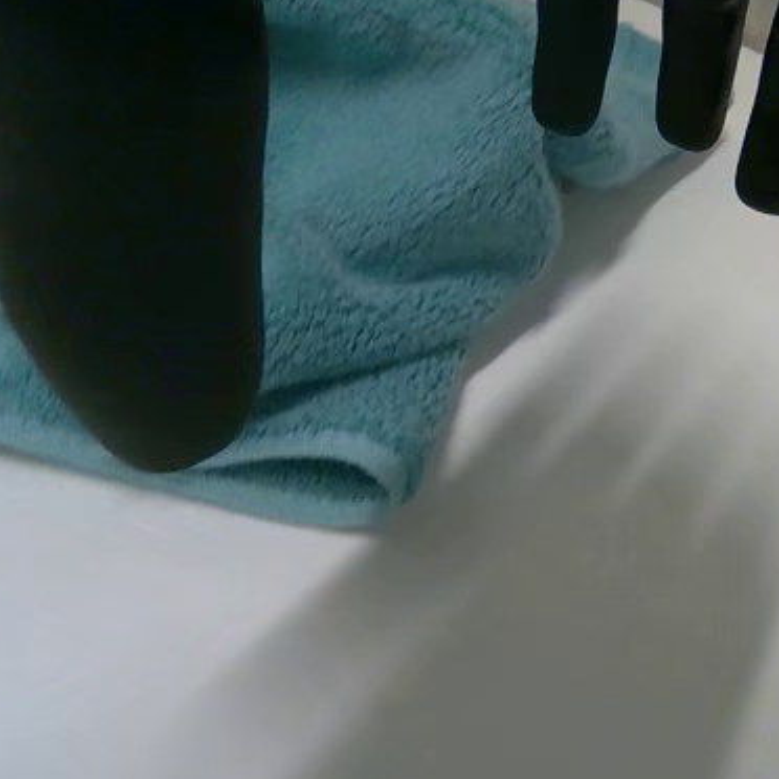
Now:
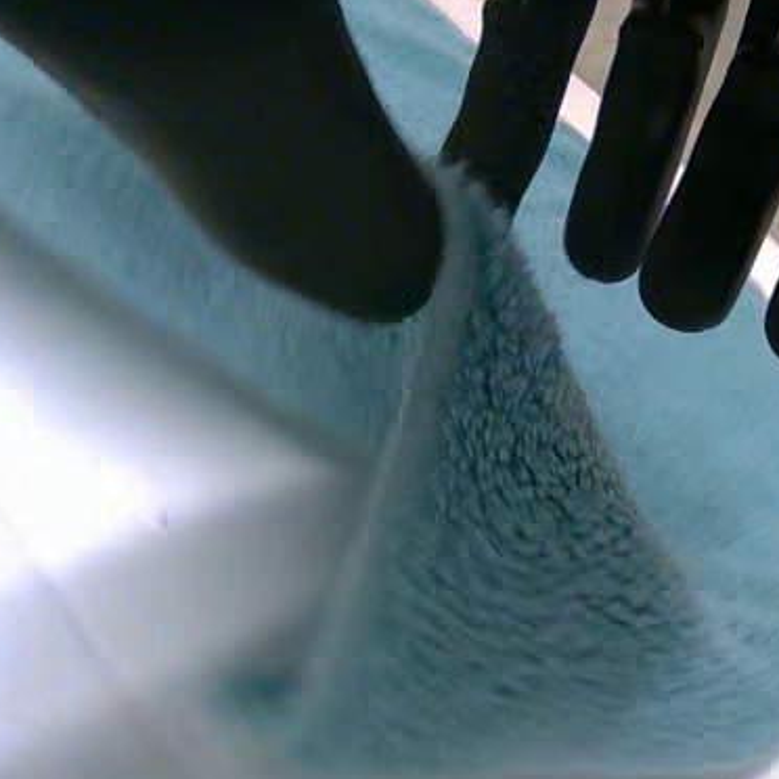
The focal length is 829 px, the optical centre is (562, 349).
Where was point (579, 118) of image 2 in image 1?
out of view
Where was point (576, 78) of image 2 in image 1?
out of view
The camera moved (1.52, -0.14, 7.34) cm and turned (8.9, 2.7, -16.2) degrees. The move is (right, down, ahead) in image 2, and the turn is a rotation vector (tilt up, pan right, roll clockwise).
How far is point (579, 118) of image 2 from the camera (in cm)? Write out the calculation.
Match in image 1: out of view, so can't triangulate
Depth by eye ≈ 61.7 cm
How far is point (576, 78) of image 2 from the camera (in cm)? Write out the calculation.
Match in image 1: out of view, so can't triangulate
Depth by eye ≈ 67.6 cm
